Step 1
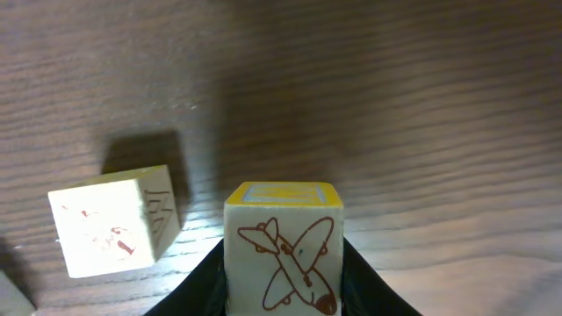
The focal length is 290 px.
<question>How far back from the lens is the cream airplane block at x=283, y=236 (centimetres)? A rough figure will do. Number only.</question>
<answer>7</answer>
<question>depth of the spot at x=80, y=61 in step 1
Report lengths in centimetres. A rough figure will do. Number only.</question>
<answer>11</answer>
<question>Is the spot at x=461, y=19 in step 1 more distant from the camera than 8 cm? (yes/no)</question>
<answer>yes</answer>
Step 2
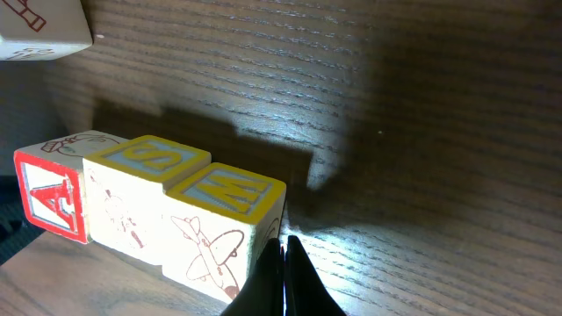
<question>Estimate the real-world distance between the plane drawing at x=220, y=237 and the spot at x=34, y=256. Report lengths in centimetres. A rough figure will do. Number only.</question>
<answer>16</answer>
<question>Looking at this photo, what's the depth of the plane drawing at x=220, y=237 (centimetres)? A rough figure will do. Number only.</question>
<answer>8</answer>
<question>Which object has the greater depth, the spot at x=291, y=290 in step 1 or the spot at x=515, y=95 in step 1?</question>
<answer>spot at x=515, y=95 in step 1</answer>
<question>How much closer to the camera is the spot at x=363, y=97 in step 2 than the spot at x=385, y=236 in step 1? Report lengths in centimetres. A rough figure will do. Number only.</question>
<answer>4</answer>
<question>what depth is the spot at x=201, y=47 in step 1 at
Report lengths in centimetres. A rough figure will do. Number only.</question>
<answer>11</answer>
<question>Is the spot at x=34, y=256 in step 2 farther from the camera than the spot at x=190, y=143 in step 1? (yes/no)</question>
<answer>yes</answer>
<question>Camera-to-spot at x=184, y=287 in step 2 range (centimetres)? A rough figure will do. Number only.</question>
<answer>13</answer>
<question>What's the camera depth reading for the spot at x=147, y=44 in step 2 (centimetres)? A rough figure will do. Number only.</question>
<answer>10</answer>
